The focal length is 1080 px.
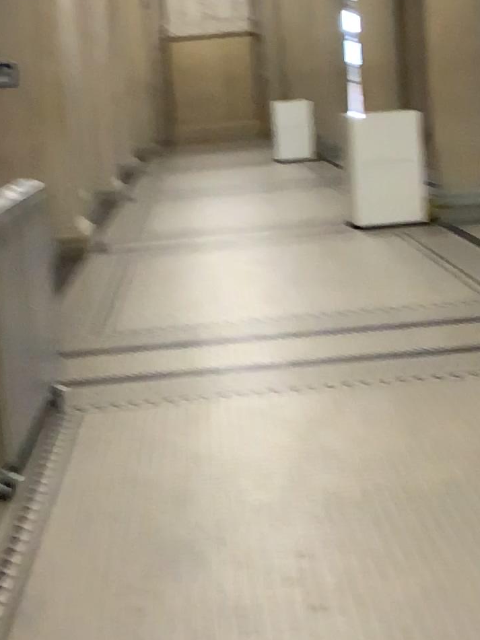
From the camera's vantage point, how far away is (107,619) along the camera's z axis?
115 inches

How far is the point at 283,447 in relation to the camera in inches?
163

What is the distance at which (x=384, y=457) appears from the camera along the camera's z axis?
3.95 meters

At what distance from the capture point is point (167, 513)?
3.59 metres

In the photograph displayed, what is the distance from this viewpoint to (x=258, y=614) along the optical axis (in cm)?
290

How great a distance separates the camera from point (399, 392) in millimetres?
4716
